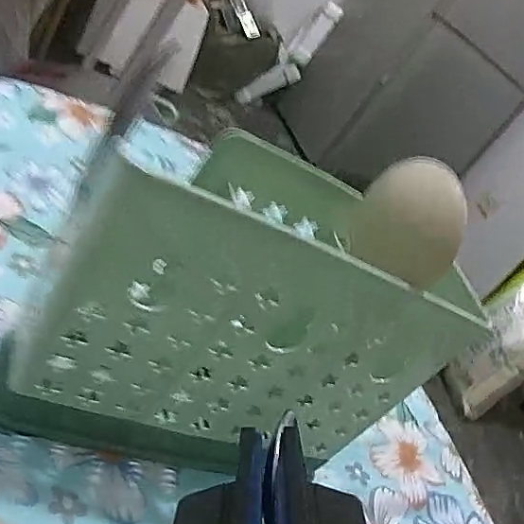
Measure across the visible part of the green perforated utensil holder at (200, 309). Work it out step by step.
Actual size ~ 15.3 cm
Opposite edges: (173, 463), (330, 177)
Size in the image = sqrt((330 - 173)**2 + (463 - 177)**2) = 326 px
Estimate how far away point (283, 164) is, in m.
0.242
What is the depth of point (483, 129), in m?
2.150
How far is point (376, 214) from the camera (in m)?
0.232
